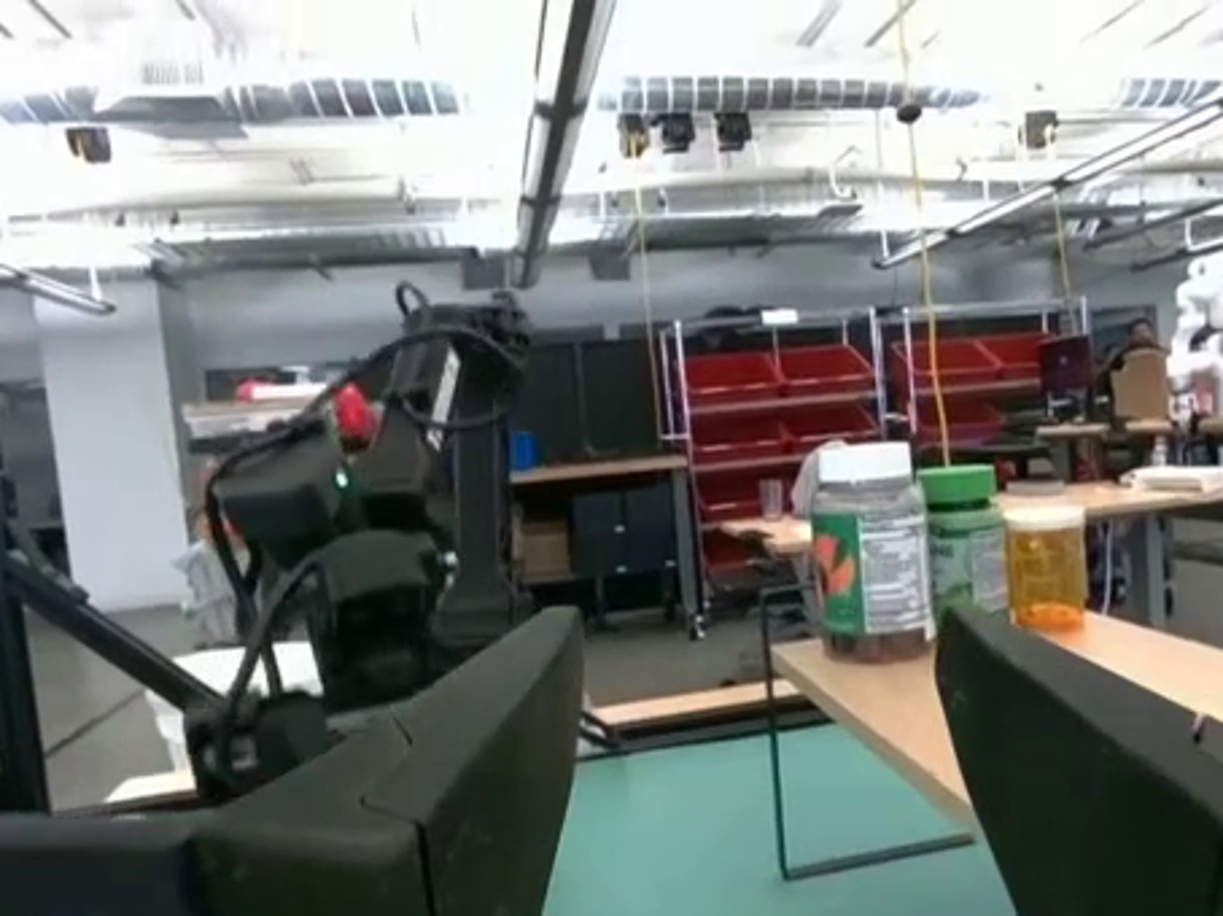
Before I pick it up, is the green-and-orange label at [868, 550] wider than 1 in? (yes/no) Yes.
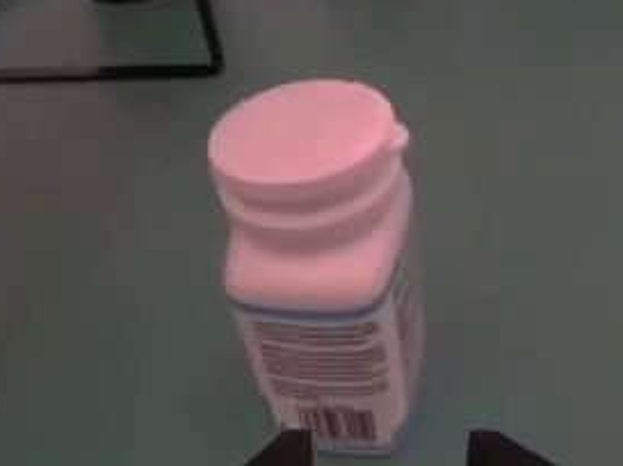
Before I pick it up, is the white blue-labelled bottle at [313, 263] wider than 3.2 in? (yes/no) No.
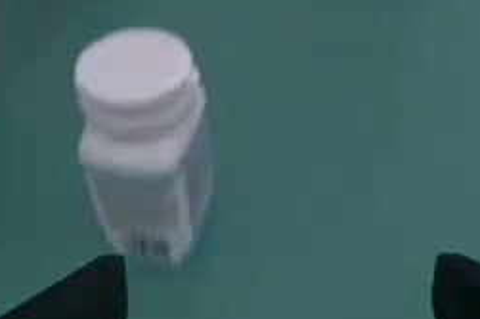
Before I pick it up, is the white cap at [134, 71] wider than 4 in? (yes/no) No.
